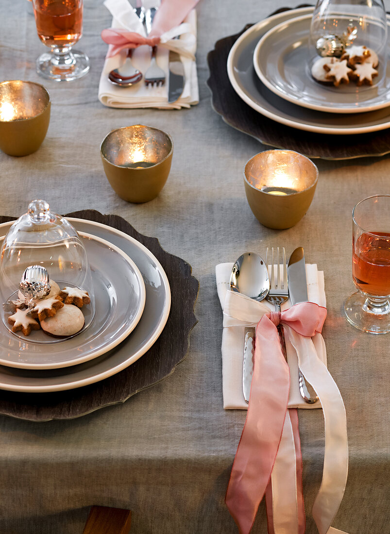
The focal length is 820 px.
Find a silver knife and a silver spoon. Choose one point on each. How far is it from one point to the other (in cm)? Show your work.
Silver knife: pixel (295, 299), depth ≈ 92.8 cm
Silver spoon: pixel (254, 289), depth ≈ 93.6 cm
Difference in the image plane ≈ 4.8 cm
Depth difference = 93.6 − 92.8 = 0.8 cm
Distance = √(difference in the image plane² + depth difference²) = √(4.8² + 0.8²) = 4.9 cm
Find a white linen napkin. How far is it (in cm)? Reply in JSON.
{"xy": [239, 336], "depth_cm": 89.9}
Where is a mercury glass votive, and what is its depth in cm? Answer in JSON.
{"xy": [279, 187], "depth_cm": 107.4}
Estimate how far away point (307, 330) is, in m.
0.875
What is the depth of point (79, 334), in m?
0.865
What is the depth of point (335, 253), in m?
1.018
